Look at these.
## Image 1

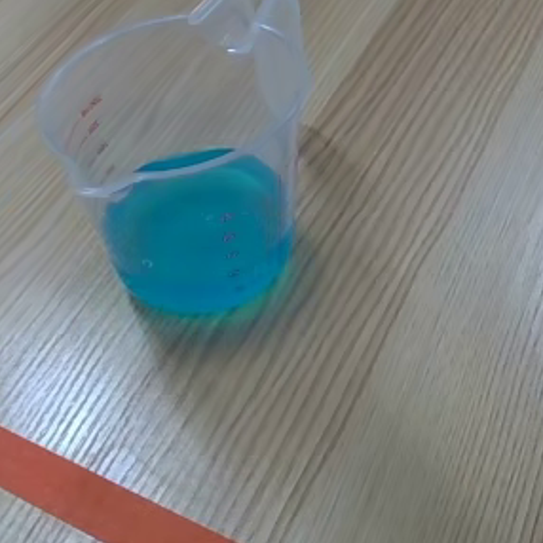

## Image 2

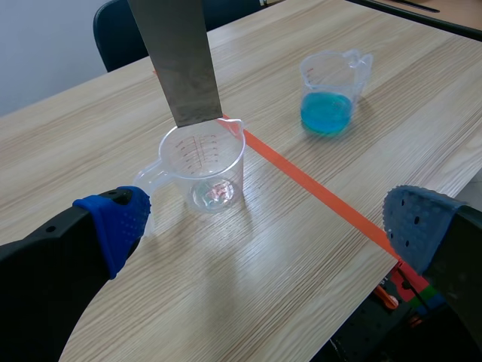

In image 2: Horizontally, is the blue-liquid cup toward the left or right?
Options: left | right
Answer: right
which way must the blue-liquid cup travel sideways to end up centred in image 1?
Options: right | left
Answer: right
